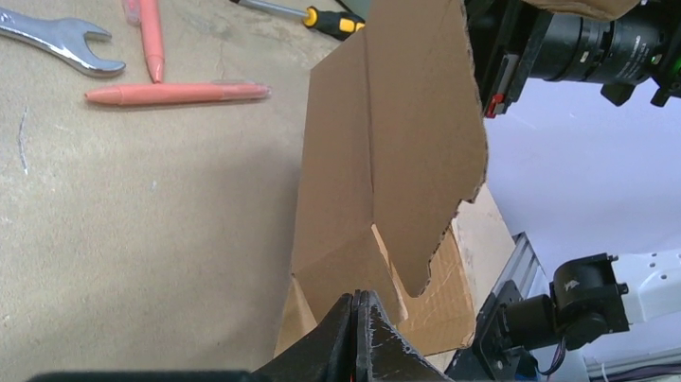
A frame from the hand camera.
If a line-scan sensor read this frame column by column starting from the right edge, which would it capture first, the screwdriver @ 337,24 or the wrench @ 58,35?
The screwdriver
If the screwdriver @ 337,24 tows the wrench @ 58,35 behind it, which way is the pair heading in the image, left or right?
Right
Suppose a laser rangefinder on the camera measures both. Which reflection returns later, the screwdriver @ 337,24 or the wrench @ 58,35?
The screwdriver
